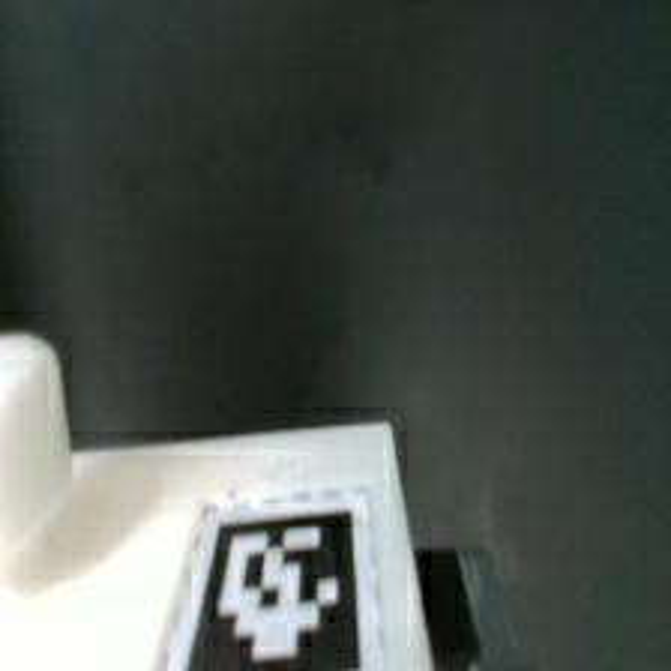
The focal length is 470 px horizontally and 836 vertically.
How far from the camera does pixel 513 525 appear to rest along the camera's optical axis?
0.151m

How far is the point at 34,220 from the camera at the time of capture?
13.0 centimetres

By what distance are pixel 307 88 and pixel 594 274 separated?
0.282 ft

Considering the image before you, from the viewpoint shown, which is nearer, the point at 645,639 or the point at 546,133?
the point at 546,133

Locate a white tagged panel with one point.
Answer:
[286, 570]

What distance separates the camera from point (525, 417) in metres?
0.144

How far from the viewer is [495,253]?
134 mm

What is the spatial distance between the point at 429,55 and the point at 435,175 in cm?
1.8

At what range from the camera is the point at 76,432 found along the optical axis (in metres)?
0.143

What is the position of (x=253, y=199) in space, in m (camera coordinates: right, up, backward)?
(-0.024, 0.020, -0.129)

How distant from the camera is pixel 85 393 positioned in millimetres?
140

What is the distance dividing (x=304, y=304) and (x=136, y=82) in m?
0.054

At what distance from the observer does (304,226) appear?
0.430 feet

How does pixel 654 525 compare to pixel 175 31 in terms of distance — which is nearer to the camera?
pixel 175 31

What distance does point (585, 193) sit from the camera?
0.428 ft

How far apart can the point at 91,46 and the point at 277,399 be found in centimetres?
7.2

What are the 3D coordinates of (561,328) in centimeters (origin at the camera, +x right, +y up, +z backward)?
(6.4, 0.0, -13.8)
